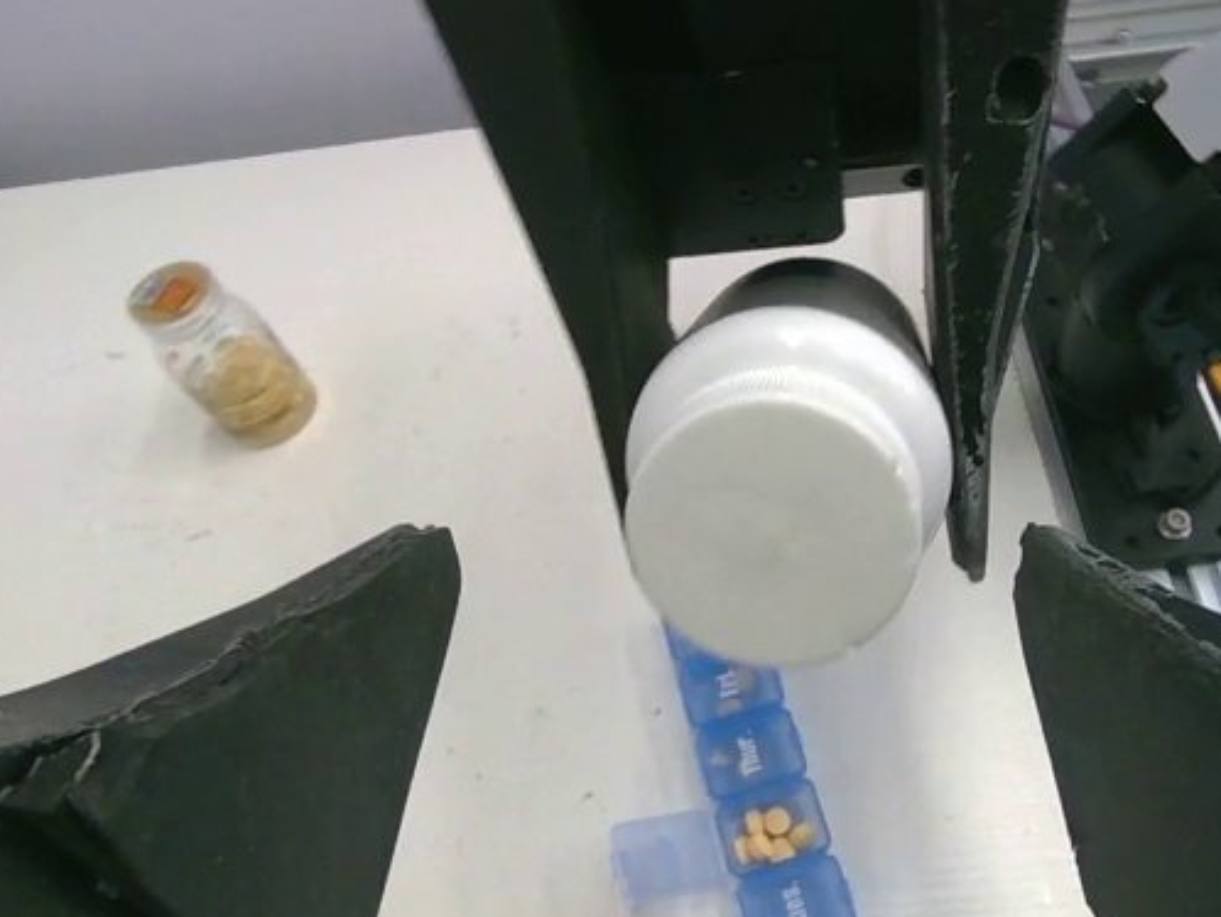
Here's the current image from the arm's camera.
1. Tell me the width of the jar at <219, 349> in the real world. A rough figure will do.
5 centimeters
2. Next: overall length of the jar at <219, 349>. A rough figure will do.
10 centimeters
